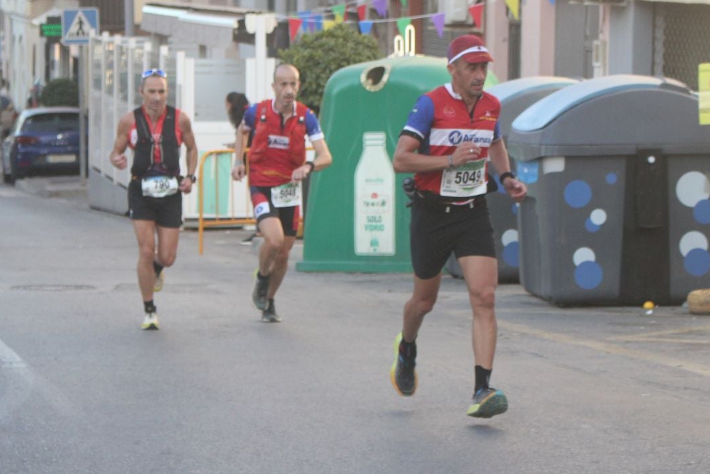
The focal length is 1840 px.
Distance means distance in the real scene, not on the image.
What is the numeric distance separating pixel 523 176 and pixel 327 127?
3.00 metres

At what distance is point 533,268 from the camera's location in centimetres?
1449

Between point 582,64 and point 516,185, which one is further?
point 582,64

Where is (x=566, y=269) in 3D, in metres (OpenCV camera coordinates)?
(1.61, 0.25, 14.02)

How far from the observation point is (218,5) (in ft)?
141

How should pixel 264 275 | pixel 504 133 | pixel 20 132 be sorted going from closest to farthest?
pixel 264 275 < pixel 504 133 < pixel 20 132

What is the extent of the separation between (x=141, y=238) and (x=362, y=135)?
4827mm

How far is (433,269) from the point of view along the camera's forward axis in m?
8.85

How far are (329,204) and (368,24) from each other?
12900 mm

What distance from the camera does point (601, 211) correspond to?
14082 mm

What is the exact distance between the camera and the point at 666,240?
14.1m

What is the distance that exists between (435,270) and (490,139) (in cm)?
68

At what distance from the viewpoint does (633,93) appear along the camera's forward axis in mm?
14018

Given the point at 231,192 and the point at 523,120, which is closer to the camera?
the point at 523,120

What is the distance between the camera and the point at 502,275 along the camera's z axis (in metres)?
16.1

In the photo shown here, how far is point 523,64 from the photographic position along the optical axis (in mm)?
25174

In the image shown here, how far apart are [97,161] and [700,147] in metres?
19.0

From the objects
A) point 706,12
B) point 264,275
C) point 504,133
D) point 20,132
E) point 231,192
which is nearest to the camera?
point 264,275

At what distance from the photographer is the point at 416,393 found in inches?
375

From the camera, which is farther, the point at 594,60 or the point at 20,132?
the point at 20,132

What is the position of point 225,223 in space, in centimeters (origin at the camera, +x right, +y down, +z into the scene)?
(-176, -18, 2496)

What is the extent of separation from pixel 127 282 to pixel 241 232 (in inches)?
306

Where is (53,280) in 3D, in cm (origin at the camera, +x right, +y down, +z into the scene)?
(-274, 40, 1666)
